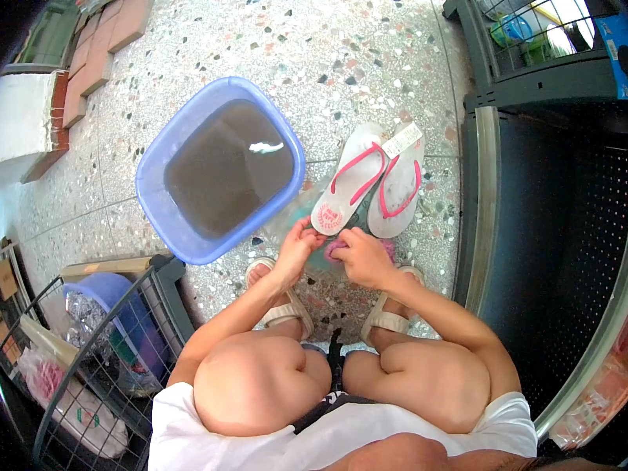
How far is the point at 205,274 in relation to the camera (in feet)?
2.010

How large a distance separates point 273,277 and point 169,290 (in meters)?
0.331

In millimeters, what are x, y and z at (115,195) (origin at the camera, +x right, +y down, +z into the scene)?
(-637, -129, 564)

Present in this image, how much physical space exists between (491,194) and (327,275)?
0.412 meters

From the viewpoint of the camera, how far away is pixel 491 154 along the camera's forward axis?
339 millimetres

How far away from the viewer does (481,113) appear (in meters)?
0.329

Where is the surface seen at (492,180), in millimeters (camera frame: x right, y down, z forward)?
(332, -106, 353)

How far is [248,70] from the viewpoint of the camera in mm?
454

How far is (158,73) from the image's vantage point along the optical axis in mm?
459

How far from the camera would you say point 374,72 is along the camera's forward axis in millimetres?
439

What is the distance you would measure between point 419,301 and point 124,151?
0.846 metres

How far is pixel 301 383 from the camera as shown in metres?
0.241

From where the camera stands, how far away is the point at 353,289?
598 mm

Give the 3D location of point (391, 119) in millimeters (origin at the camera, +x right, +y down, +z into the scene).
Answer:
(166, -257, 468)

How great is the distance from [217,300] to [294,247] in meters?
0.365

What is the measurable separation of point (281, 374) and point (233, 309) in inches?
6.31

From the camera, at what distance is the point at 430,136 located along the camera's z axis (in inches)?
18.57

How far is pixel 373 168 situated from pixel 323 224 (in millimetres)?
153
